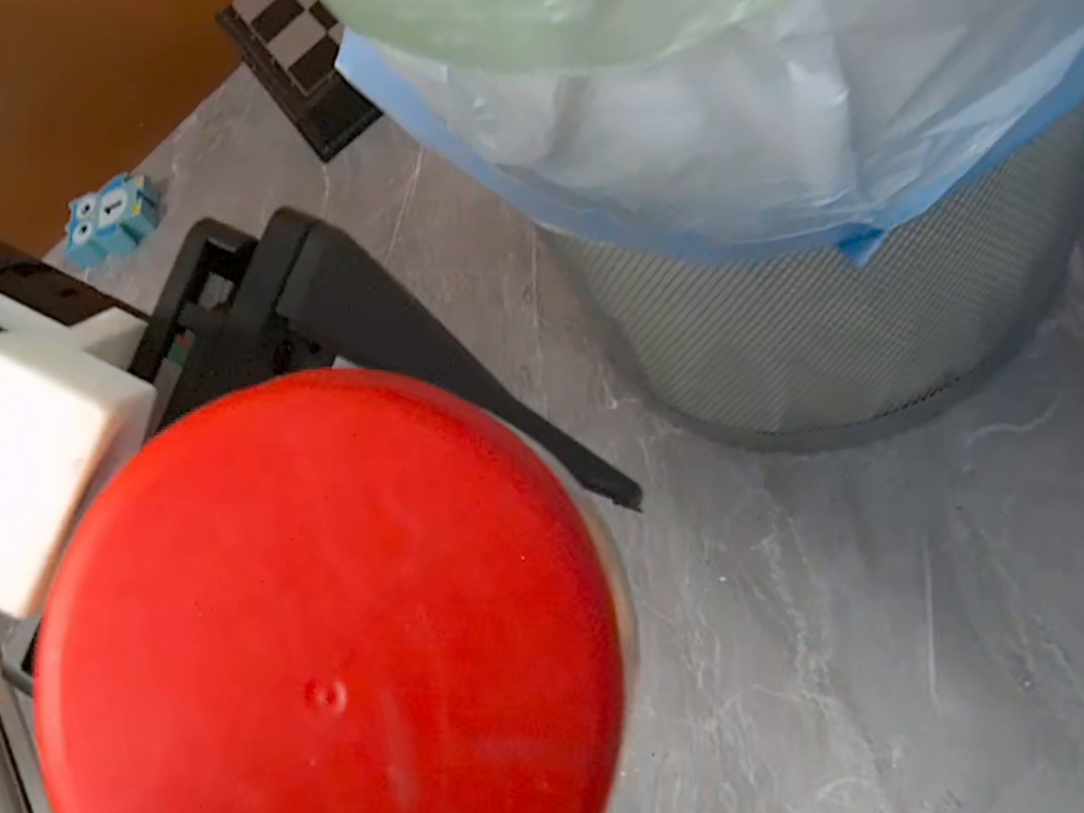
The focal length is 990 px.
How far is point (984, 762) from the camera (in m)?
0.357
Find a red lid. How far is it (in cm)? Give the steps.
Pixel: (327, 644)
Endpoints: (38, 730), (620, 654)
Size in the image = √((620 - 38)² + (730 - 654)²) = 587 px
True size ≈ 6.1 cm
Distance from the camera = focal length · true size / size in the image = 990 · 6.1 / 587 = 10.3 cm
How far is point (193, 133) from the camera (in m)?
0.737
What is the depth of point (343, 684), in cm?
10.3
